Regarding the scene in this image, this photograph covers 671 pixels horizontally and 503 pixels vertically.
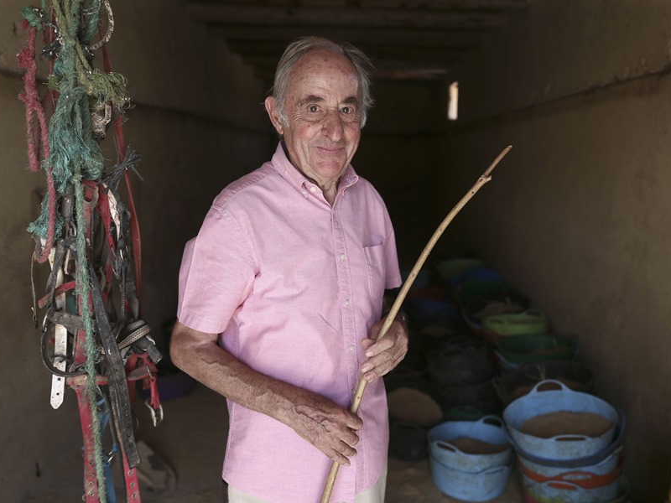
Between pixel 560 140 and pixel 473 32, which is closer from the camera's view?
pixel 560 140

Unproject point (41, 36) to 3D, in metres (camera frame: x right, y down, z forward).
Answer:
(-1.45, -1.06, 2.81)

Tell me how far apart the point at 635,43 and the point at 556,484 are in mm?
2351

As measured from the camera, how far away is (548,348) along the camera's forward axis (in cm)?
390

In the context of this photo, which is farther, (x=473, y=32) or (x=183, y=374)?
(x=473, y=32)

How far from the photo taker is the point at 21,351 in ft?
9.48

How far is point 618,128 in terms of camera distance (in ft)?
10.5

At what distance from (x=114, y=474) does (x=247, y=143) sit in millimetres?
6349

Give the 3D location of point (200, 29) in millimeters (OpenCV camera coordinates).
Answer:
(-1469, -2409, 6137)

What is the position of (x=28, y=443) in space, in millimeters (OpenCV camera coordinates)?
(-1597, 997, 2965)

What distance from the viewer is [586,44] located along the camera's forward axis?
3.67 meters

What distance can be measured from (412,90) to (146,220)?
8072 mm

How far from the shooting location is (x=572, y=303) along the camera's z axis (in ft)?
12.7

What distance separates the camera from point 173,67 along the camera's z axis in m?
5.14

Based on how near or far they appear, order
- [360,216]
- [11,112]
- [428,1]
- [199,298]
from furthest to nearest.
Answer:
[428,1] → [11,112] → [360,216] → [199,298]

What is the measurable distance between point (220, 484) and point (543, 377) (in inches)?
79.1

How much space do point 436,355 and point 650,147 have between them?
1903 millimetres

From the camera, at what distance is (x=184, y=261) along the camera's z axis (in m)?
1.43

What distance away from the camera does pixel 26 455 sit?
2.94m

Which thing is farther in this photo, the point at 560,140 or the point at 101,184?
the point at 560,140

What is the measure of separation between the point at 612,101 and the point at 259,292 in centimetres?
279

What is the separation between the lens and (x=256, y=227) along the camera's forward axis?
4.63ft

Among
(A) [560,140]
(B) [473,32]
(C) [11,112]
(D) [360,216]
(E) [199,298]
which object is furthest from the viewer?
(B) [473,32]
